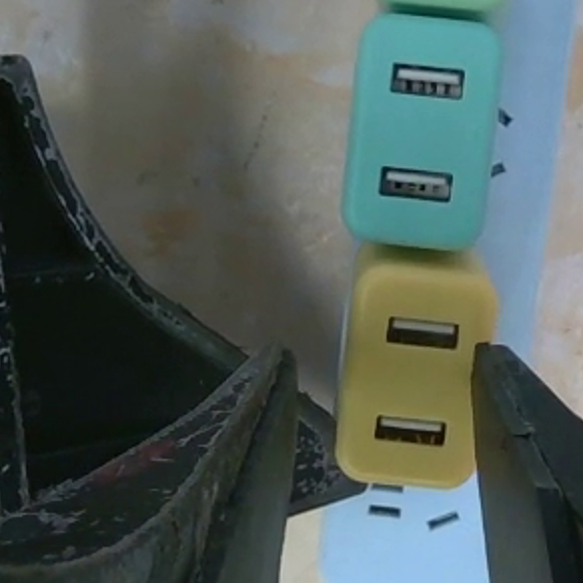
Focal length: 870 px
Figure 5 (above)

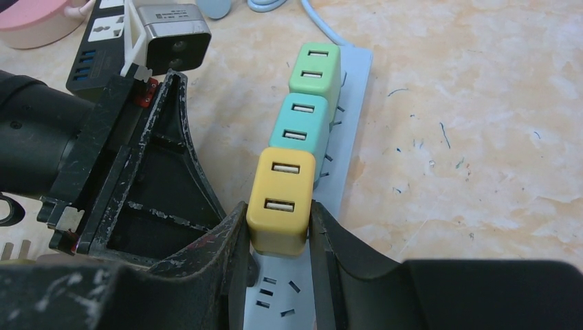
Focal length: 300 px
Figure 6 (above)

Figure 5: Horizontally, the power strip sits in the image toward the right.
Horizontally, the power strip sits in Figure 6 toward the left.
